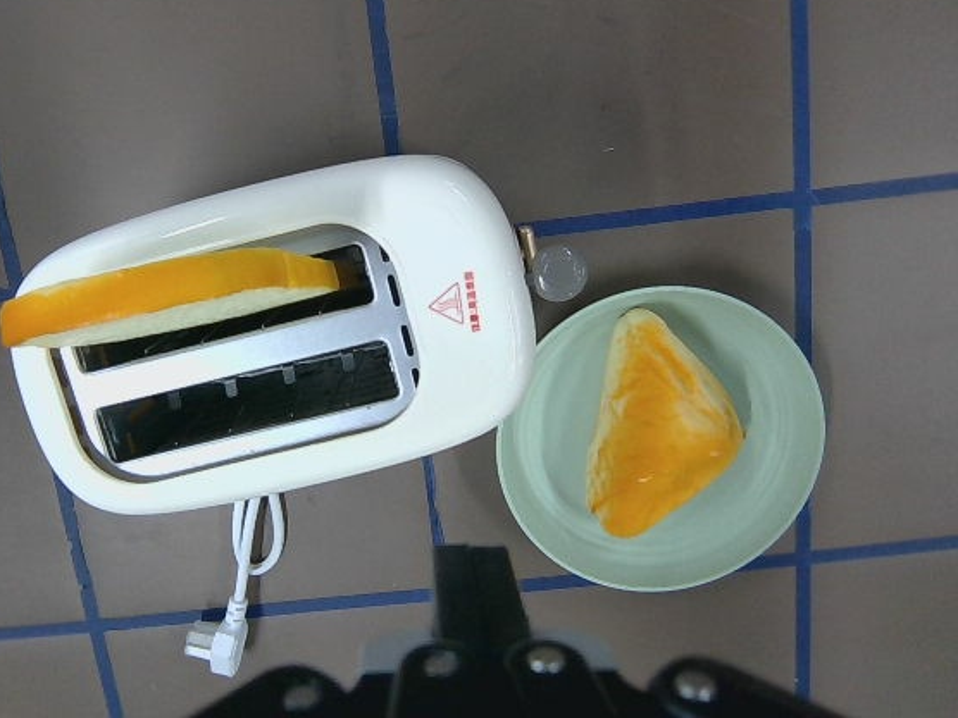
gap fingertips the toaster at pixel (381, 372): 197 millimetres
